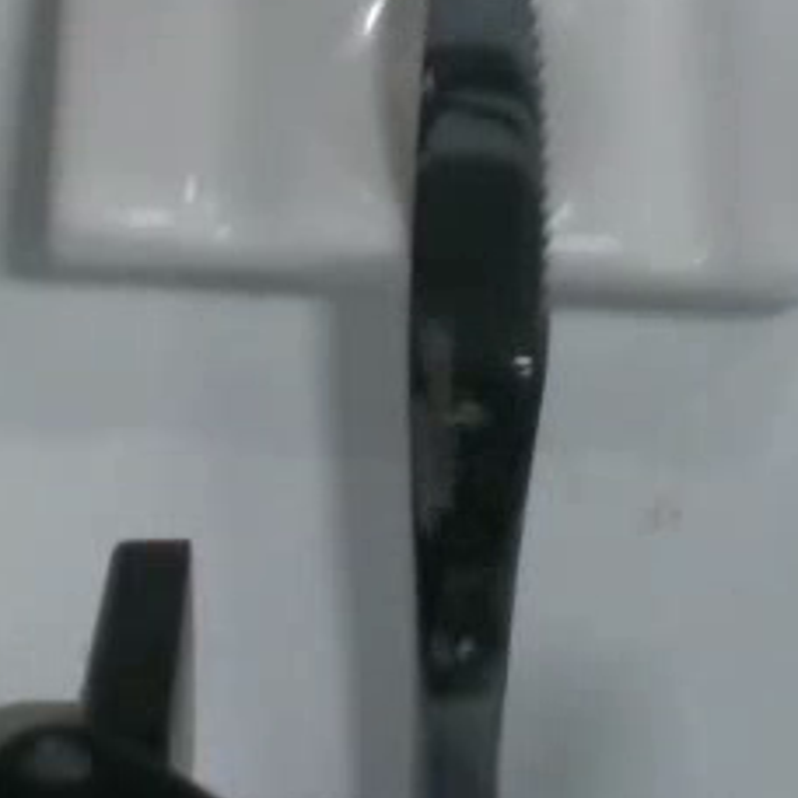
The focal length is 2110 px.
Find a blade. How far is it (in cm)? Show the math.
Location: (484, 117)
Endpoints: (407, 322), (547, 322)
Apparent size = 547 - 407 = 140 px
Real size ≈ 1.7 cm
Depth = focal length · real size / apparent size = 2110 · 1.7 / 140 = 25.6 cm
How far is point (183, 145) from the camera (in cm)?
25.7
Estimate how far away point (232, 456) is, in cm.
26.5
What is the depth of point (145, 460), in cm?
26.4
